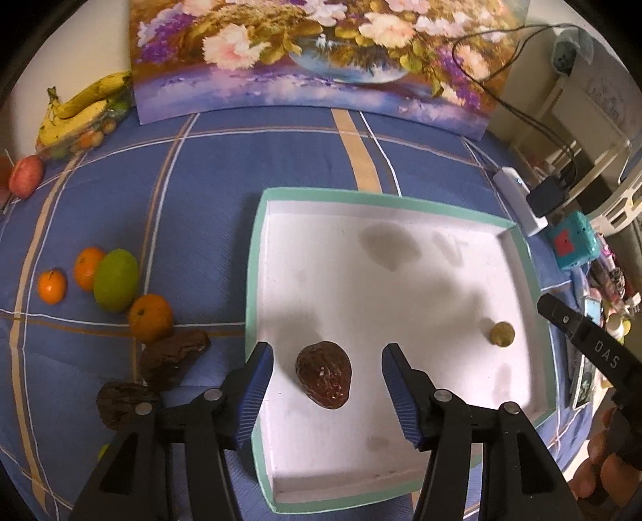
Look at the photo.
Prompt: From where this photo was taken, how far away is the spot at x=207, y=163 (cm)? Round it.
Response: The spot at x=207, y=163 appears at a camera distance of 21 cm.

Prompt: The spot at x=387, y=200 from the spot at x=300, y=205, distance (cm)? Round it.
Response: The distance from the spot at x=387, y=200 to the spot at x=300, y=205 is 7 cm.

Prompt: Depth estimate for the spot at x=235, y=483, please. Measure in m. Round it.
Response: The camera is separated from the spot at x=235, y=483 by 0.12 m.

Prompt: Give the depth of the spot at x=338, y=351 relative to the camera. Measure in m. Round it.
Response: The spot at x=338, y=351 lies at roughly 0.14 m from the camera.

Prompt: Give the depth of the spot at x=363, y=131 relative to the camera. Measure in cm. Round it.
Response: From the viewpoint of this photo, the spot at x=363, y=131 is 27 cm away.

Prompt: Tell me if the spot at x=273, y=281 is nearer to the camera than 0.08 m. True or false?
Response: false

